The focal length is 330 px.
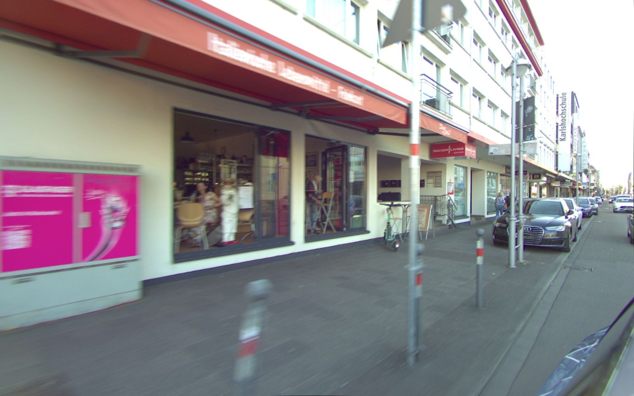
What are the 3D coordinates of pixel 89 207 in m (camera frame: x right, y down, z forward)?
(-2.65, 0.15, 3.89)

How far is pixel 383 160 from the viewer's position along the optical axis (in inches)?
621

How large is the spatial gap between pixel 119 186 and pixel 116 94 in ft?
4.42

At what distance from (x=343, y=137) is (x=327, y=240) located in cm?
253

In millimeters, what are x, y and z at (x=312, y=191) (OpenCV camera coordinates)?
(-13, -75, 8808)

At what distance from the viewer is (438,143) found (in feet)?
39.7

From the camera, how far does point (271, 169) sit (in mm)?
7242

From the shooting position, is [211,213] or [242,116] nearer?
[242,116]

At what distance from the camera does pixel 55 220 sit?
12.0 ft

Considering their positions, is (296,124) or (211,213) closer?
(211,213)

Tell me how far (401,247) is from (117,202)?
6.81 metres

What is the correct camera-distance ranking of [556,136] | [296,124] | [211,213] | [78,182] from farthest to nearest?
1. [556,136]
2. [296,124]
3. [211,213]
4. [78,182]

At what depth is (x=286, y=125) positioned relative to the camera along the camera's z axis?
689 cm

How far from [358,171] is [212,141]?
8.45 metres

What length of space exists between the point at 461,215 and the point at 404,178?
507cm

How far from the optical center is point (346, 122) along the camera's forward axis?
333 inches

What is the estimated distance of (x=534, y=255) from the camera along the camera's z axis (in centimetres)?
794

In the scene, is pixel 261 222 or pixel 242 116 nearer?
pixel 242 116

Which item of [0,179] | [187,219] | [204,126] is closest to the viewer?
[0,179]

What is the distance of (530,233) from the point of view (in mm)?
8752

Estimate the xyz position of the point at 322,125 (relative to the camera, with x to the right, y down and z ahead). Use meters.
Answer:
(0.24, -1.57, 7.79)

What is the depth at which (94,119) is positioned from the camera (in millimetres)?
4368

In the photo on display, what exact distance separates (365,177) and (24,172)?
743 cm
